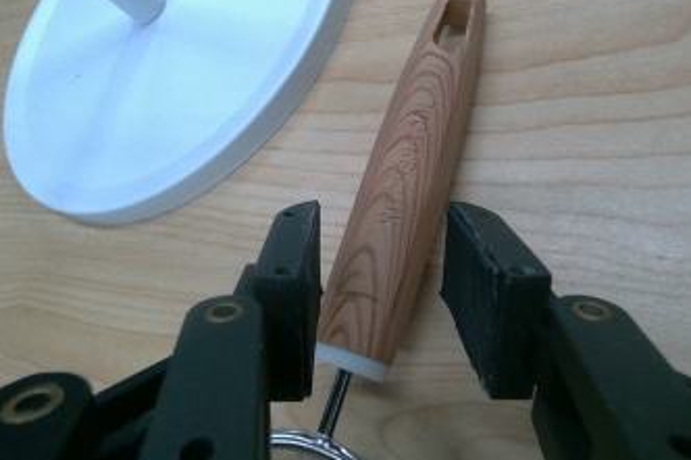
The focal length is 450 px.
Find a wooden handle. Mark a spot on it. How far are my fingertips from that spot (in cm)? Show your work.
Where the fingertips would meet: pixel (392, 250), depth: about 11.2 cm
Wooden handle: pixel (398, 207), depth: about 12.0 cm
Forward = object depth - fingertip depth = 12.0 - 11.2 = 0.8 cm
Right of the fingertips: about 0.2 cm
Down from the fingertips: about -1.1 cm
Total distance = sqrt(forward^2 + right^2 + down^2) = sqrt(0.8^2 + 0.2^2 + (-1.1)^2) = 1.4 cm
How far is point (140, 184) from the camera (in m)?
0.180
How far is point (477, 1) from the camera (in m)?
0.141
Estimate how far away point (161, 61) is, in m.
0.201
